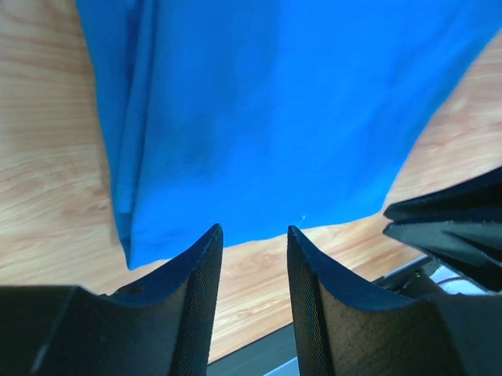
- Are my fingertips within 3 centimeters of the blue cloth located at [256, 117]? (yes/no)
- no
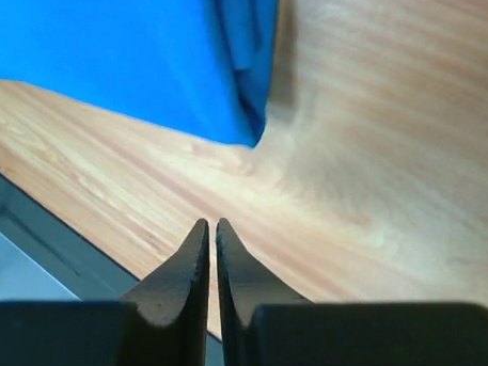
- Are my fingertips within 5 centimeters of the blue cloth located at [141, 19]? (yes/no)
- no
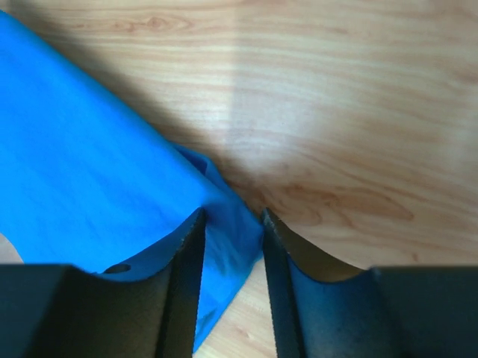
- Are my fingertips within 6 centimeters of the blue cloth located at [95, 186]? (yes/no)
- no
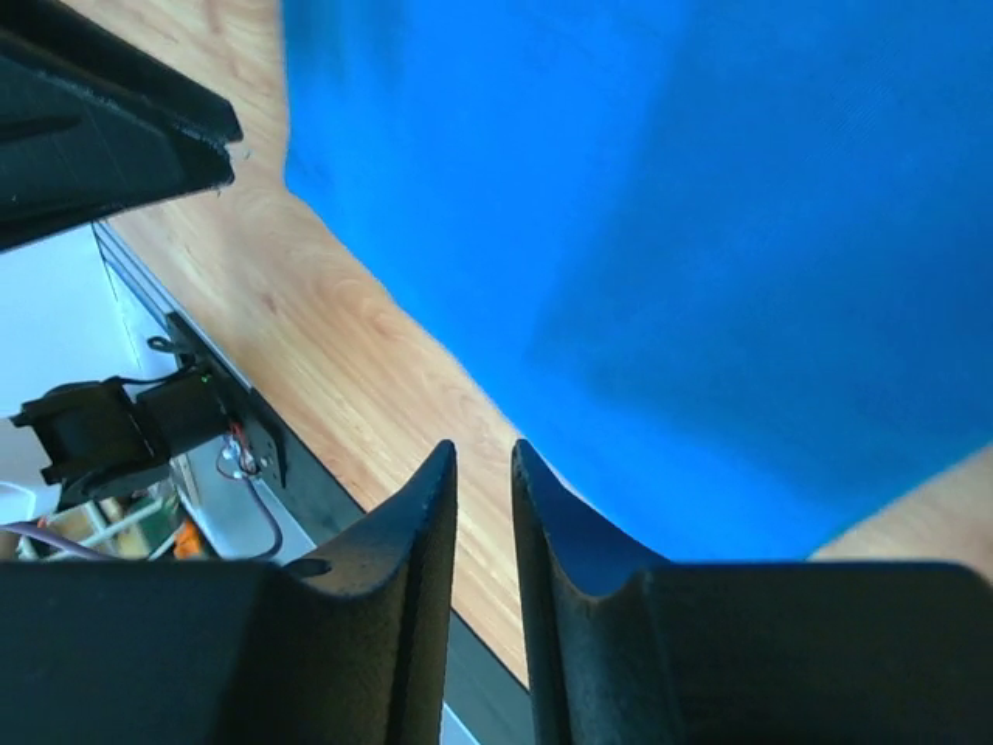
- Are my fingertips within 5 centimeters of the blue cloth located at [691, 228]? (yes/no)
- no
